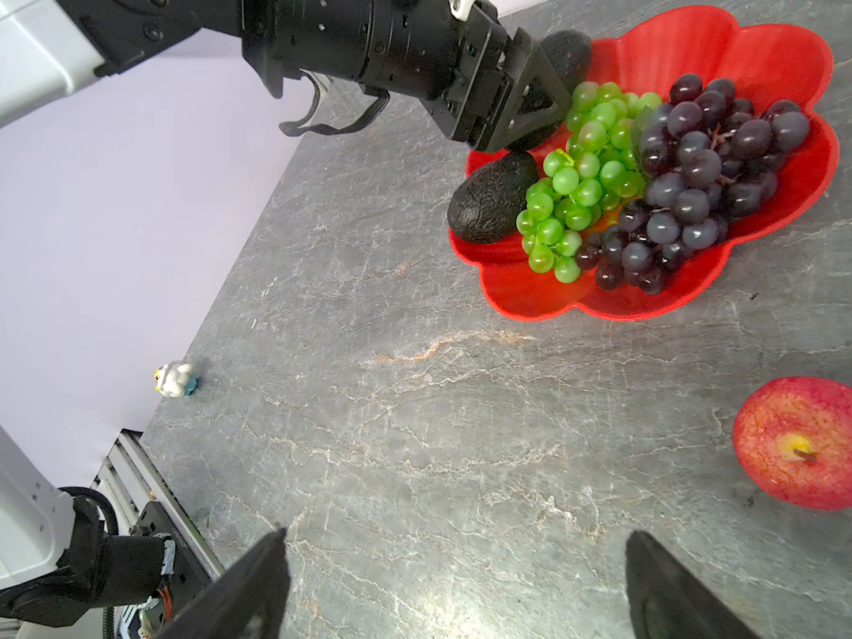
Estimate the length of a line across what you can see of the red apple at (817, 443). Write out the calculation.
Actual span: about 5.3 cm
Edge pixels: (797, 505), (838, 382)
Apparent span = sqrt((838 - 797)^2 + (505 - 382)^2) = 130 px
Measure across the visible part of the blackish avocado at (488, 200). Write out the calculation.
Actual span: about 7.5 cm
Edge pixels: (470, 242), (511, 152)
Apparent span = sqrt((511 - 470)^2 + (242 - 152)^2) = 99 px
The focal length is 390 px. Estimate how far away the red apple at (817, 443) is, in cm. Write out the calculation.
Distance from the camera = focal length * actual span / apparent span = 390 * 5.3 / 130 = 15.9 cm
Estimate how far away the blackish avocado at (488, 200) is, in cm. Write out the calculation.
Distance from the camera = focal length * actual span / apparent span = 390 * 7.5 / 99 = 29.5 cm
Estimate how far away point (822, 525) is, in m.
0.19
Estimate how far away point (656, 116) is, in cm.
24.8
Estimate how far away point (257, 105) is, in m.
0.72
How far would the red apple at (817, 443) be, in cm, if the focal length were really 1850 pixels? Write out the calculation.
Distance from the camera = focal length * actual span / apparent span = 1850 * 5.3 / 130 = 75.4 cm
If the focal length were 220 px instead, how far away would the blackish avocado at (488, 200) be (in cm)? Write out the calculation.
Distance from the camera = focal length * actual span / apparent span = 220 * 7.5 / 99 = 16.7 cm
